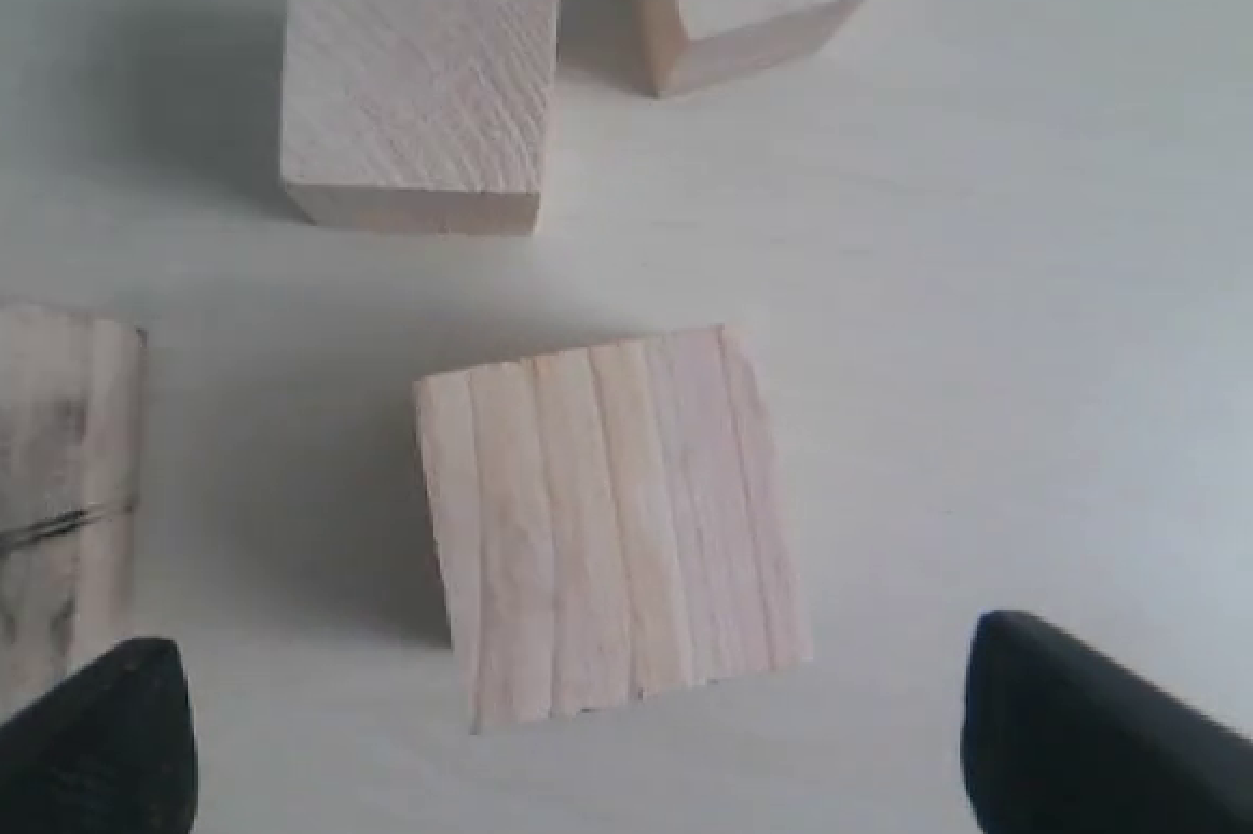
* **width across the smallest cube at (609, 498):** 0.059 metres
